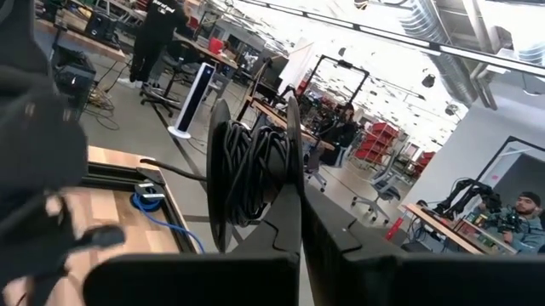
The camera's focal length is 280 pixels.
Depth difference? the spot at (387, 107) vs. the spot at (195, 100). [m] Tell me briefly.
Around 1.61 m, I think.
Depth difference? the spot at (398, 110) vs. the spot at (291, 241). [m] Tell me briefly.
Around 4.74 m, I think.
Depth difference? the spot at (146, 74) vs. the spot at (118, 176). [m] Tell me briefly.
Around 2.91 m, I think.
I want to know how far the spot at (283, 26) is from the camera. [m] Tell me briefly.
Somewhere near 4.89 m.
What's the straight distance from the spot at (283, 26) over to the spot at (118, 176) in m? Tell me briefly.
Close to 4.87 m.
